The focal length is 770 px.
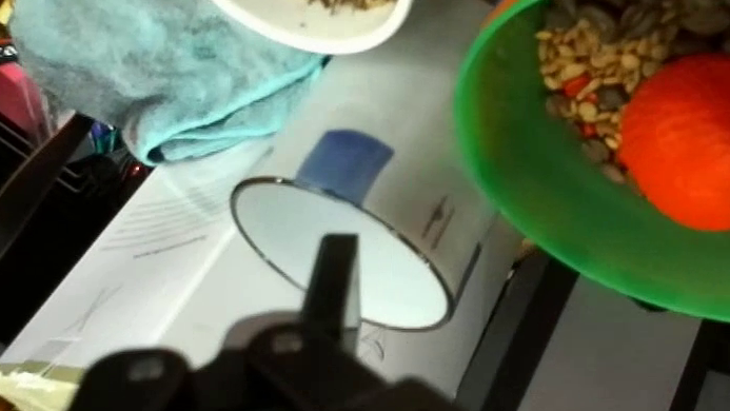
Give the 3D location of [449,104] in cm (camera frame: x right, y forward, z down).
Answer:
(2.4, 21.4, -2.8)

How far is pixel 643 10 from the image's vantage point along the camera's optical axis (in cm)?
18.2

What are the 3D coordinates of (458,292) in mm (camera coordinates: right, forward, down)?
(25, 208, 23)

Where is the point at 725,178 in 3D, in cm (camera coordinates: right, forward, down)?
(8.3, 17.1, -0.6)

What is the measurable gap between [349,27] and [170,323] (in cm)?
10.3

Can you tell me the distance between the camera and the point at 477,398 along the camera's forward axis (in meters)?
0.221

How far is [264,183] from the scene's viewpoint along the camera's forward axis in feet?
0.687

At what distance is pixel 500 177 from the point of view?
20.7 cm

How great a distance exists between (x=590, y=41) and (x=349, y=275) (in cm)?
10.0

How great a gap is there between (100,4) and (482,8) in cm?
17.4

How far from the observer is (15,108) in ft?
2.905

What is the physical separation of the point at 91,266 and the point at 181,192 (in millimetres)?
54

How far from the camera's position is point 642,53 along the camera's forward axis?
0.625ft

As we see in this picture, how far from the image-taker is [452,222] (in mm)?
208

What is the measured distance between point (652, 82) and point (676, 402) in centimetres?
10.2

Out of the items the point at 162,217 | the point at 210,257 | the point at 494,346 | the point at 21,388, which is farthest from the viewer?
the point at 162,217

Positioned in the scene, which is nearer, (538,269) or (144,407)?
(144,407)

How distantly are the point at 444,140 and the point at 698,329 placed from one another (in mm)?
105

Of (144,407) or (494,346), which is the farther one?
(494,346)

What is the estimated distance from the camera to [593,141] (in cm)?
21.5

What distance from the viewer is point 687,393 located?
0.230m

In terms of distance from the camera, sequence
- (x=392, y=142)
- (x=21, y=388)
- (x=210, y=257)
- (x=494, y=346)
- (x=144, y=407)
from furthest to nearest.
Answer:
1. (x=21, y=388)
2. (x=210, y=257)
3. (x=494, y=346)
4. (x=392, y=142)
5. (x=144, y=407)

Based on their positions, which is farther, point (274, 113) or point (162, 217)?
point (162, 217)
